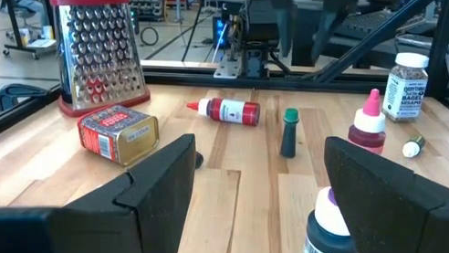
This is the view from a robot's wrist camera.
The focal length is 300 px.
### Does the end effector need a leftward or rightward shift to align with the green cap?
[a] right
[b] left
a

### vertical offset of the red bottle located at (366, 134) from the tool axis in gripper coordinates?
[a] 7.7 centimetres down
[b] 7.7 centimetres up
a

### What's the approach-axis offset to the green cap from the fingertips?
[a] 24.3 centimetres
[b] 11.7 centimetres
a

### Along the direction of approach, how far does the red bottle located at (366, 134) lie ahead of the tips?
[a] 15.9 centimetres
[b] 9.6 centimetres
a

